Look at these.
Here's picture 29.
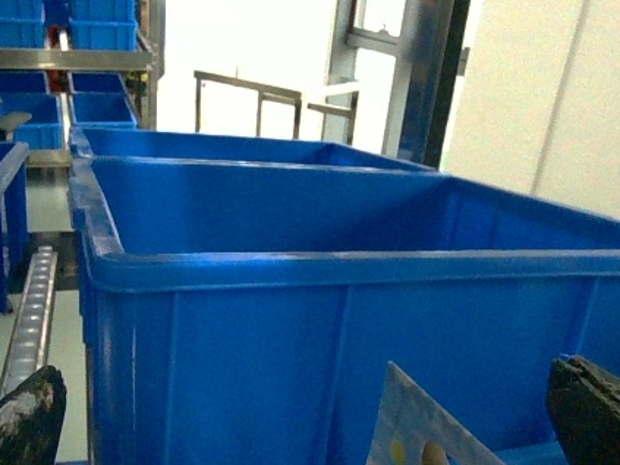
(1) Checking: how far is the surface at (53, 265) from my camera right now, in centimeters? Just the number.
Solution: 85.3
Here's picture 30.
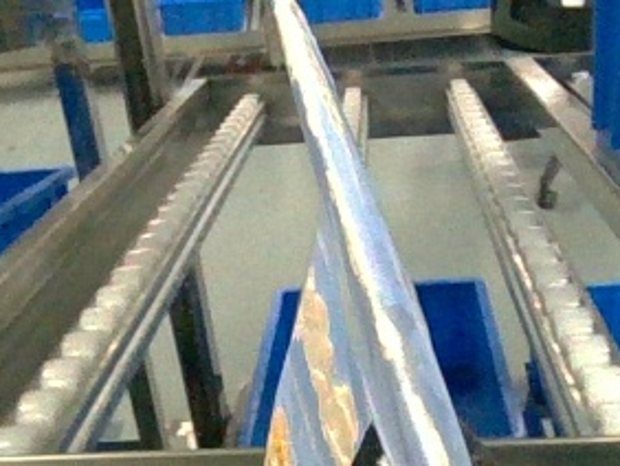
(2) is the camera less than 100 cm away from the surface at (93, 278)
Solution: yes
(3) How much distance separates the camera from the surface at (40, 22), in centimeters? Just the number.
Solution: 105.3
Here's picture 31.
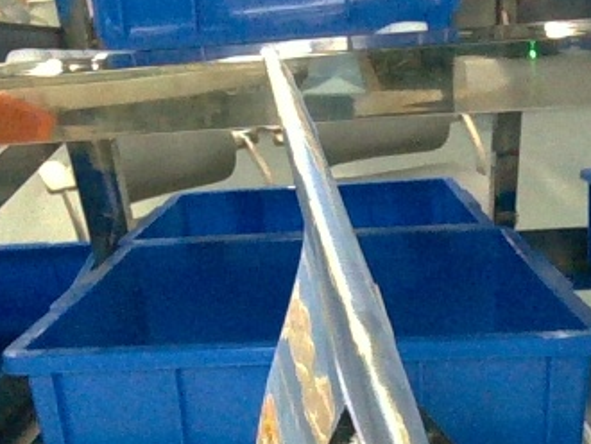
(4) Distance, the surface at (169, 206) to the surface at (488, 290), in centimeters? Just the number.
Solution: 51.0
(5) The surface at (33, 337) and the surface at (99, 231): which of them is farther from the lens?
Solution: surface at (99, 231)
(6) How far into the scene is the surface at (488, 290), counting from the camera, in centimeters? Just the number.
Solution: 82.8
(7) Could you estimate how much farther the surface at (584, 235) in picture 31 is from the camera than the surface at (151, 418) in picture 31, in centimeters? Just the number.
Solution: 60.4
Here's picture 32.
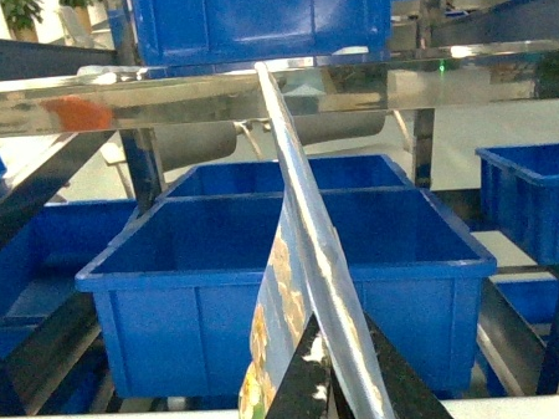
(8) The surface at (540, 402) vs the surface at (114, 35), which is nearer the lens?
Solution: surface at (540, 402)
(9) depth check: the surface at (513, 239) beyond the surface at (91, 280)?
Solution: yes
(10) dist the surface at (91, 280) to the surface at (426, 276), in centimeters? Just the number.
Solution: 36.8
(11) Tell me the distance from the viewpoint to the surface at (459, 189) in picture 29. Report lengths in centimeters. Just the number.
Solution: 74.7
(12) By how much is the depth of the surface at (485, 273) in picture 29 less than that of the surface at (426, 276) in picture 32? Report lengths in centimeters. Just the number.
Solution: 16.0
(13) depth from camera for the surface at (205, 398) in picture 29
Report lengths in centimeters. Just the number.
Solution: 32.5
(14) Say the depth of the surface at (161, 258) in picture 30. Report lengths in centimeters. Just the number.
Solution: 74.2
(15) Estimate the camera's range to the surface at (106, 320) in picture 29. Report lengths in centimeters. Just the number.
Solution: 29.8
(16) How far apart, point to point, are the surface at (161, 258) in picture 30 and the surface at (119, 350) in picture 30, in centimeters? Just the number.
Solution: 15.3
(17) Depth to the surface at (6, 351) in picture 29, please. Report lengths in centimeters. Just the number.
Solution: 65.5
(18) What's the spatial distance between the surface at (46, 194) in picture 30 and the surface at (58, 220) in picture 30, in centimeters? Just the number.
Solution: 45.2
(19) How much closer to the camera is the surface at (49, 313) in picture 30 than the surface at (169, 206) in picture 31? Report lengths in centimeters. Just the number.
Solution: 47.7
